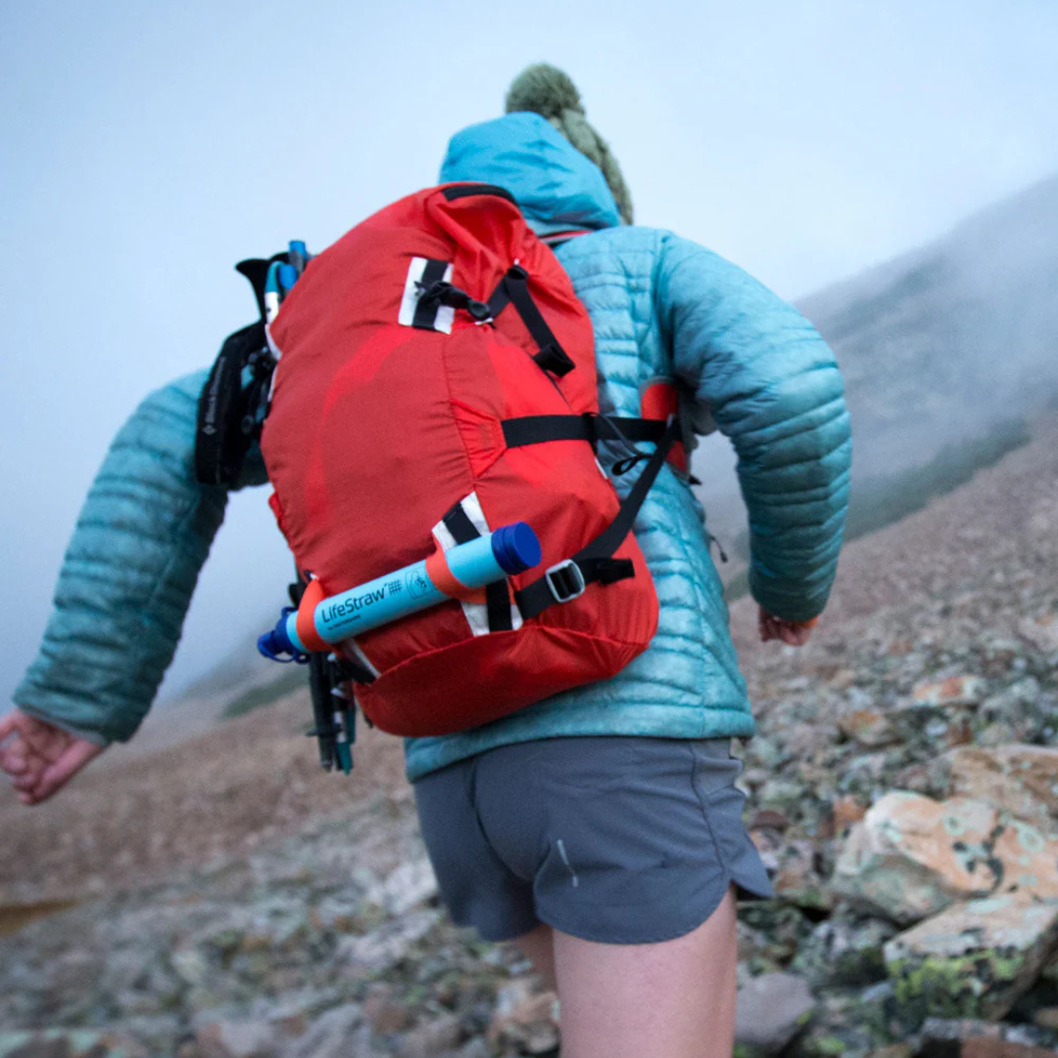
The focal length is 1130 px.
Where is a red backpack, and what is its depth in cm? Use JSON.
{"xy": [458, 459], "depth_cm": 88.7}
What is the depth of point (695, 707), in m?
0.980
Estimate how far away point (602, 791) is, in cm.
93.4
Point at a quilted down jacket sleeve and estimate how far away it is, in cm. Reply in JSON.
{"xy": [766, 417], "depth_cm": 103.3}
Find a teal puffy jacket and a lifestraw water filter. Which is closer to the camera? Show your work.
Teal puffy jacket: at (637, 348), depth ≈ 105.8 cm
Lifestraw water filter: at (401, 592), depth ≈ 87.3 cm
Compare the depths: 87.3 < 105.8
Closer: lifestraw water filter
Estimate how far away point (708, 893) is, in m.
0.936
